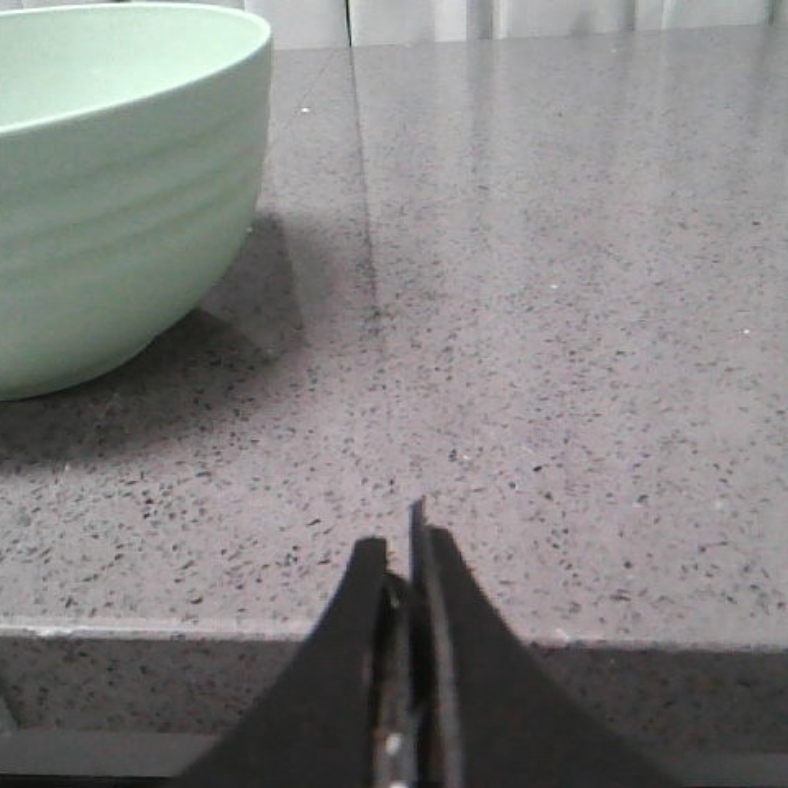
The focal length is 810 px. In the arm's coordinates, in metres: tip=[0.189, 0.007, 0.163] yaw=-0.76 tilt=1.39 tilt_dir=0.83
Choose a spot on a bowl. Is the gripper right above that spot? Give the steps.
Bowl: at (84, 214)
Where the gripper would land: below the picture
Error right in the picture ≈ -0.076 m
Error up in the picture ≈ 0.108 m
Picture right, in the arm's axes = (cos(yaw), sin(yaw)) = (cos(-0.76), sin(-0.76)) = (0.725, -0.689)
Picture up, in the arm's axes = (-sin(yaw), cos(yaw)) = (0.689, 0.725)
Move = error right × picture right + error up × picture up = -0.076 × (0.725, -0.689) + 0.108 × (0.689, 0.725) = (0.019, 0.131) m
Target = tip + move = (0.189, 0.007) + (0.019, 0.131) = (0.208, 0.138) m
Distance to move = √(0.019² + 0.131²) = 0.132 m
Lined up (within 0.02 m)? 0.132 ≥ 0.02, so no
